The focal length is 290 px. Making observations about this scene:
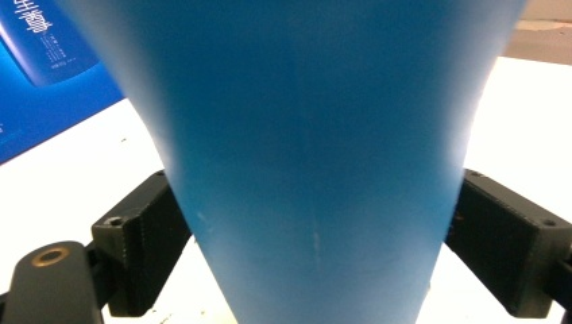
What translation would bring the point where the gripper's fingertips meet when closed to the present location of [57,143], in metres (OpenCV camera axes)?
(-0.236, -0.024, 0.177)

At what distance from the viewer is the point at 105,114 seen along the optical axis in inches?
12.60

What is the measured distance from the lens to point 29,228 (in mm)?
211

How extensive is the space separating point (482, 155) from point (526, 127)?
52mm

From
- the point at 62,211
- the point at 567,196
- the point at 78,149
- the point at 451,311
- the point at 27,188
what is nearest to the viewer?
the point at 451,311

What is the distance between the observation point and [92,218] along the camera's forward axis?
210mm

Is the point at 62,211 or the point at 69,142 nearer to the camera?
the point at 62,211

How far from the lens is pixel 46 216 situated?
0.711 ft

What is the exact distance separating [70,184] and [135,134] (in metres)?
0.07

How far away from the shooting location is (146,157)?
0.835 ft

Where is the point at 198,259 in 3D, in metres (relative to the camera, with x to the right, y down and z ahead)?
(-0.052, 0.059, 0.175)

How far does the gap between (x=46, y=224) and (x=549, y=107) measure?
0.40 meters

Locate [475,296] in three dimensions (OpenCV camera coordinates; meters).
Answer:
(0.092, 0.065, 0.140)

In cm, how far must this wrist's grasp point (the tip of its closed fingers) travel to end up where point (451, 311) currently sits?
9.8

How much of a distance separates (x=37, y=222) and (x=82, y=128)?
123mm

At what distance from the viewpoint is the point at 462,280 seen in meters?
0.15

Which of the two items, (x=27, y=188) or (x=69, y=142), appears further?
(x=69, y=142)

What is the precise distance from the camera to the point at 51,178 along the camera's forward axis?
0.25 meters

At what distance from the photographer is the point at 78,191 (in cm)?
23.4

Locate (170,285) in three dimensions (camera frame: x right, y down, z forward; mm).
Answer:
(-65, 70, 165)

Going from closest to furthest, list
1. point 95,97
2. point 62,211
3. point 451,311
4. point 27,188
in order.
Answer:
point 451,311, point 62,211, point 27,188, point 95,97

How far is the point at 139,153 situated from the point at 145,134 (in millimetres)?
28

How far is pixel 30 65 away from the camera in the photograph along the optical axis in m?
0.26

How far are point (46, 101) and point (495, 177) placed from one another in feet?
1.27

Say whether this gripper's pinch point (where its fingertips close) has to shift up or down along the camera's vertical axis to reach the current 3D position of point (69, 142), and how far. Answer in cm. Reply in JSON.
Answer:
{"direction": "up", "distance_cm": 2.6}

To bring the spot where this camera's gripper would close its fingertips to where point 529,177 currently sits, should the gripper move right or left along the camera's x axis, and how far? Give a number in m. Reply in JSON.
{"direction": "right", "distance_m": 0.148}

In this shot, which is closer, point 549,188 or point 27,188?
point 549,188
